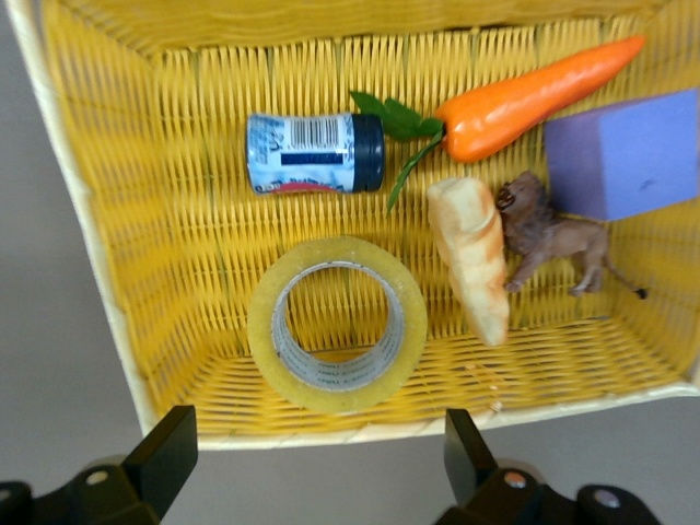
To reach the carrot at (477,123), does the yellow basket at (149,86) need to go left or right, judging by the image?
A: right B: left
A
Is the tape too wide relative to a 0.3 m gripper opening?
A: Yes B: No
B
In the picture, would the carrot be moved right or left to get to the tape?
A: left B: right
A
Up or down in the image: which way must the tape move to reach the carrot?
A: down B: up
B
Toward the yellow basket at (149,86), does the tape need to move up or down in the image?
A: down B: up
B
